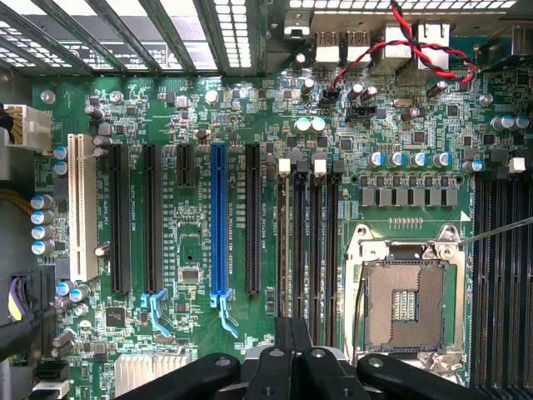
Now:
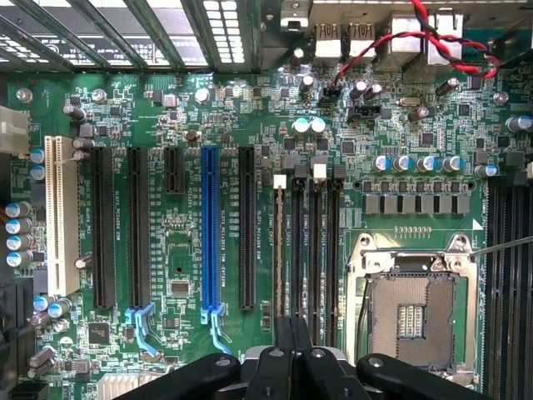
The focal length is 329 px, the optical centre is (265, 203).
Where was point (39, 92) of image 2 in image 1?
[61, 94]
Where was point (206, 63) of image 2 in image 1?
[215, 67]
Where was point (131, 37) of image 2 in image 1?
[146, 44]
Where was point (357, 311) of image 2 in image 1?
[354, 296]
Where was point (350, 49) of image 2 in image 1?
[347, 55]
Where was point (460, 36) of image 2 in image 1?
[446, 43]
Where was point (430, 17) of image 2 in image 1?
[420, 26]
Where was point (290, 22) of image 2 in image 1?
[293, 31]
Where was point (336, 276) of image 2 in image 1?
[335, 263]
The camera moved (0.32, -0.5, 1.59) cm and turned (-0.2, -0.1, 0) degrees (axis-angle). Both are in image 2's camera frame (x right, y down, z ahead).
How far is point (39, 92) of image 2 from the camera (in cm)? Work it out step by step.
Same point in image 1: (61, 94)
Lens distortion: small
Corrected for the turn = (61, 94) rotated by (0.2, 0.1, 0) degrees = (62, 93)
Parallax in x = 62 - 39 = 23 px
Pixels from centre = 62 - 265 = -203 px
Depth = (focal length * move right - pixels from centre * move ahead) / parallax = (329 * 0.32 - (-203) * 1.59) / 23 = (105.28 - (-322.77)) / 23 = 428.05 / 23 = 18.6 cm
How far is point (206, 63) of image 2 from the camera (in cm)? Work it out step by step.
Same point in image 1: (215, 67)
Lens distortion: small
Corrected for the turn = (215, 67) rotated by (0.2, 0.1, 0) degrees = (216, 66)
Parallax in x = 216 - 206 = 10 px
Pixels from centre = 216 - 265 = -49 px
Depth = (focal length * move right - pixels from centre * move ahead) / parallax = (329 * 0.32 - (-49) * 1.59) / 10 = (105.28 - (-77.91)) / 10 = 183.19 / 10 = 18.3 cm
